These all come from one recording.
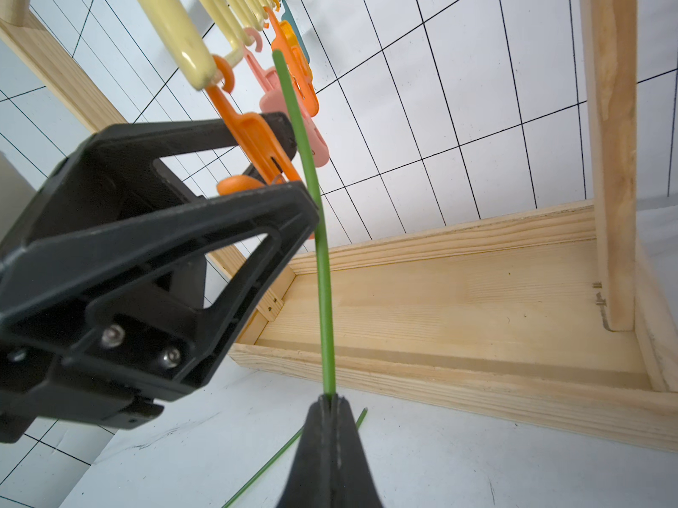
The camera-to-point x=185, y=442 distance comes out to 474 millimeters.
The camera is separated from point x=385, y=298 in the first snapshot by 472 millimeters.
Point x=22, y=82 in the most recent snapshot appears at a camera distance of 597 millimeters.
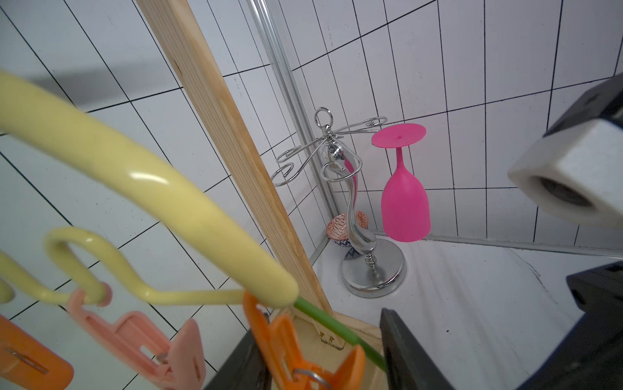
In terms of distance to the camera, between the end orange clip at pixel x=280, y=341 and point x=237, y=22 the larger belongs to point x=237, y=22.
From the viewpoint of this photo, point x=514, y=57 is 329 millimeters away.
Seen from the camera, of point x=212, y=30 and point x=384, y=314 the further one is point x=212, y=30.
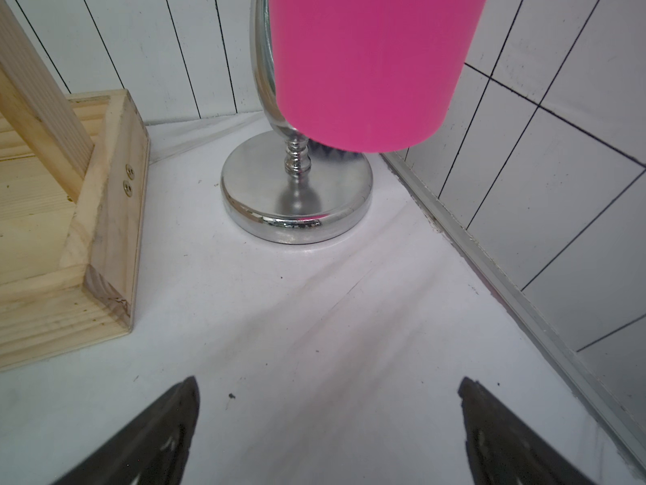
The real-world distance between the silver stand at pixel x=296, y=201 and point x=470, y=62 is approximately 256 millimeters.
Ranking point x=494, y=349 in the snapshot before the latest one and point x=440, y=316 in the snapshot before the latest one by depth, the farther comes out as point x=440, y=316 in the snapshot before the latest one.
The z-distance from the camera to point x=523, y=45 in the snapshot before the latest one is 319 millimeters.
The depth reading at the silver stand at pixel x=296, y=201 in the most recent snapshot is 234 millimeters.
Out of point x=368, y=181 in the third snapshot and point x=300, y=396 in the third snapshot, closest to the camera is point x=300, y=396 in the third snapshot.
